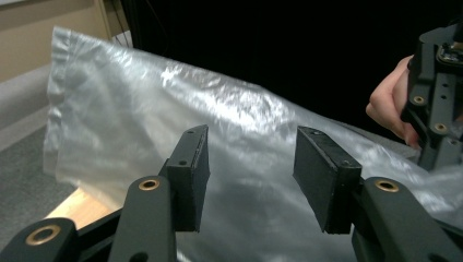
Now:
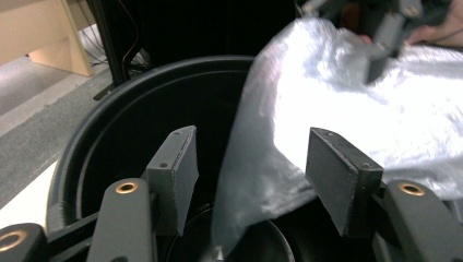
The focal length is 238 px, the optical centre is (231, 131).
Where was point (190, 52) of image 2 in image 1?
[216, 65]
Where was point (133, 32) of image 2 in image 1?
[163, 41]
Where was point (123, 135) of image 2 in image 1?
hidden
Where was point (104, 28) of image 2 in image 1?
[137, 37]
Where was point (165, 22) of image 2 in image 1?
[195, 35]
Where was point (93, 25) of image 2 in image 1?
[126, 31]
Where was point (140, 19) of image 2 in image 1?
[171, 30]
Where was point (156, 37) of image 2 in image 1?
[185, 48]
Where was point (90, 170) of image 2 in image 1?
hidden
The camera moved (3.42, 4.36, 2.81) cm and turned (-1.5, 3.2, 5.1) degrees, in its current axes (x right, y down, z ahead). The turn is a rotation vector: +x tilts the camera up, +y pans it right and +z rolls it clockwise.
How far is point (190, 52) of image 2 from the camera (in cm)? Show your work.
In image 1: (216, 65)
Lens distortion: small
Without the rotation = (216, 65) rotated by (1.5, -3.2, -5.1) degrees = (196, 60)
Shift in y = 60 − 52 = 8 px, too small to triangulate
Depth ≈ 150.2 cm
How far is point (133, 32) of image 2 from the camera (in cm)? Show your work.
In image 1: (163, 41)
Lens distortion: small
Without the rotation = (163, 41) rotated by (1.5, -3.2, -5.1) degrees = (139, 39)
Shift in y = 39 − 32 = 7 px, too small to triangulate
Depth ≈ 154.4 cm
